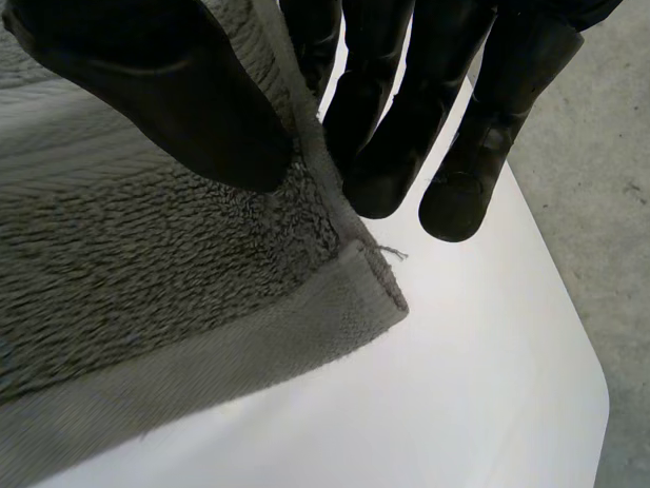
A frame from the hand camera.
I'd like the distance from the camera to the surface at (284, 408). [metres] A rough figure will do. 0.22 m
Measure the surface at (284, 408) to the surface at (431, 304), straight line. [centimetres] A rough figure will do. 17 cm
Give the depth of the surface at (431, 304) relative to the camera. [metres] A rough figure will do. 0.34 m
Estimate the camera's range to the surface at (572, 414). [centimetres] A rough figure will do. 45 cm
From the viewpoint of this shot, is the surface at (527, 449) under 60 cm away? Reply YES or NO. YES
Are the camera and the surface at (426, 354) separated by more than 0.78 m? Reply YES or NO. NO
